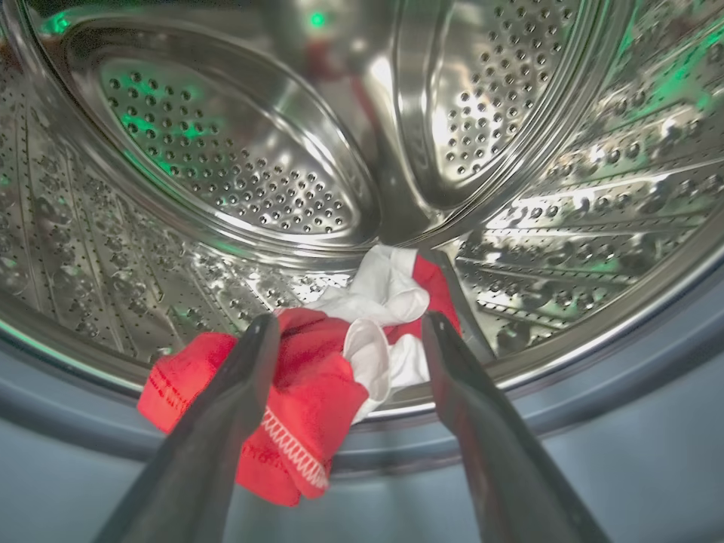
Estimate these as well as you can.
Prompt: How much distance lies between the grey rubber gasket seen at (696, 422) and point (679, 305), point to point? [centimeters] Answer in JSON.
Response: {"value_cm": 4.0}

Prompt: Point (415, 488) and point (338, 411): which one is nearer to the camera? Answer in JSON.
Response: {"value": "point (338, 411)"}

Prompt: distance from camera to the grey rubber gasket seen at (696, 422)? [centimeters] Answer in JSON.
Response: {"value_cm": 11.3}

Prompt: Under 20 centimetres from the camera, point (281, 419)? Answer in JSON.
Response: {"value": true}

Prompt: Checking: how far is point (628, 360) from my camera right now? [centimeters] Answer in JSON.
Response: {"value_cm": 13.6}

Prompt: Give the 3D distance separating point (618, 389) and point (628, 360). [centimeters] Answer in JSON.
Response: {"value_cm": 1.2}

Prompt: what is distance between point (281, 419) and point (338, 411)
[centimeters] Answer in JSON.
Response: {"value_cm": 2.0}

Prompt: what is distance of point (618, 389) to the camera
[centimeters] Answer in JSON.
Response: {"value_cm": 13.4}

